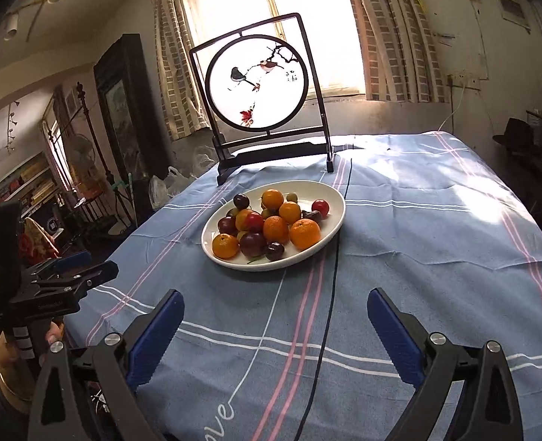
Measured from the camera, the spot at 359,63 is 0.98 m away.
The distance of the spot at 359,63 from the spot at 435,337 is about 1.36 m.
The depth of the spot at 399,171 exceeds that of the spot at 348,339 by 0.28 m.
